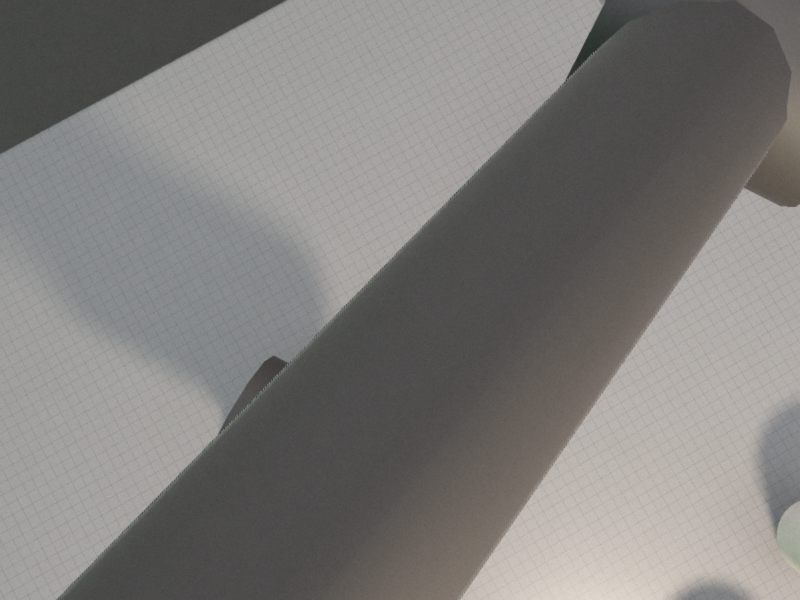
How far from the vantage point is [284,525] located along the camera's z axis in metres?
0.201

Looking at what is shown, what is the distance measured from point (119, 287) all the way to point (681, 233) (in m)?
0.527

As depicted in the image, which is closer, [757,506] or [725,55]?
[725,55]

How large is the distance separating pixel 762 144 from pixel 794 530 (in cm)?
41.9

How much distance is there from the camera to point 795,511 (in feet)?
2.240

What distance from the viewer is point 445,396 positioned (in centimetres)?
22.7

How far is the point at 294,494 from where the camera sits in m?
0.206

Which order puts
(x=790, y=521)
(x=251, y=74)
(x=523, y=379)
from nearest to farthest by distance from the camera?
1. (x=523, y=379)
2. (x=790, y=521)
3. (x=251, y=74)

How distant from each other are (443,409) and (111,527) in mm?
550

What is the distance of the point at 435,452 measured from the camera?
21.9 centimetres

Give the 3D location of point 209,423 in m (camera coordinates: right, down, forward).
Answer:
(-0.140, 0.091, 0.716)

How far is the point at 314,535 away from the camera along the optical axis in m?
0.202

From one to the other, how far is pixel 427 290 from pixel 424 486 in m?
0.053

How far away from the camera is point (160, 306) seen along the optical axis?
0.725m

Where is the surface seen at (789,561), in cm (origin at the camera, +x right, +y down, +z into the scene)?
(27.4, 18.4, 68.4)

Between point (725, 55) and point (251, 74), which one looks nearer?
point (725, 55)

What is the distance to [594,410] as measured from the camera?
2.343 ft

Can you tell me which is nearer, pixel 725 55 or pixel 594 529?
pixel 725 55

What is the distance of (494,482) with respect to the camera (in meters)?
0.228

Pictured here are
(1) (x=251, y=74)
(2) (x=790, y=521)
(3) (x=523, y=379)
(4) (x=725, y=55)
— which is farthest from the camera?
(1) (x=251, y=74)

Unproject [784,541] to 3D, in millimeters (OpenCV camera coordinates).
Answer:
(270, 170, 682)

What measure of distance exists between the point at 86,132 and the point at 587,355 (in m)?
0.581

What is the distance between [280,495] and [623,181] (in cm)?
13.7
